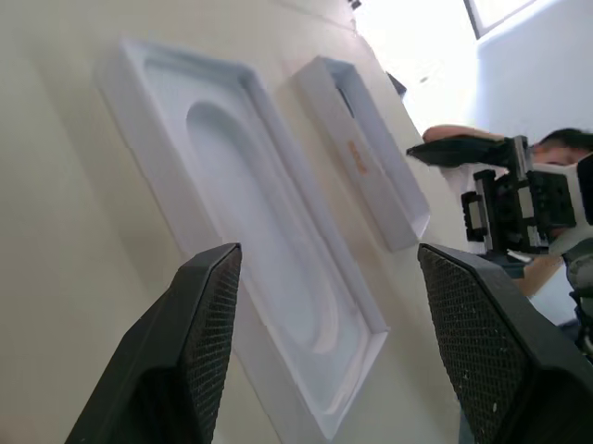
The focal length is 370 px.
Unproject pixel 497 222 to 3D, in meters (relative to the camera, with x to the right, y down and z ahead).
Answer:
(0.139, -0.001, 0.252)

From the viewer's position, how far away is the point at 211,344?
0.07m

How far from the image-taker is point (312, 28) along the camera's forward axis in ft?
1.51

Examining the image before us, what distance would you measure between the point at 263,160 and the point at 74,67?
0.11 m

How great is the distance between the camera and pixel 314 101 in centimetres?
35.0

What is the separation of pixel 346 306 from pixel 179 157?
6.05 inches

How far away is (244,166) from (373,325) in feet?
0.46

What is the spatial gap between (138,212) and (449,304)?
0.12m

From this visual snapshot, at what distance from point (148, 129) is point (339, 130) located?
0.747ft

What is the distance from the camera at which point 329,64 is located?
37.3 centimetres

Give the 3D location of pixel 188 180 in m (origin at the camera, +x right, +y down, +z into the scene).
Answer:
(-0.044, -0.017, 0.149)

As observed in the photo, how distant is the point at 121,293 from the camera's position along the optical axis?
133 mm

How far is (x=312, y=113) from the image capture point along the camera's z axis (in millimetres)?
347

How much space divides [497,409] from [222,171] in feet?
0.55

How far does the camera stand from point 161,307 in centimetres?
6.7

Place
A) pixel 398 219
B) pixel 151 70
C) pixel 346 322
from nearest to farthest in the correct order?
pixel 151 70, pixel 346 322, pixel 398 219

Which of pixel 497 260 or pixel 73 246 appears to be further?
pixel 497 260

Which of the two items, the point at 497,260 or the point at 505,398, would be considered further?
the point at 497,260

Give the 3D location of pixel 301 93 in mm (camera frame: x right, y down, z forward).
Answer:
(4, -124, 346)

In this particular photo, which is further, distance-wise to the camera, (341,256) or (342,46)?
(342,46)

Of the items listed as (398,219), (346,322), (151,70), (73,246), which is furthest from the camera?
(398,219)

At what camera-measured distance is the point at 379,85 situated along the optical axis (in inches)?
24.41

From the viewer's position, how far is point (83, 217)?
0.13m
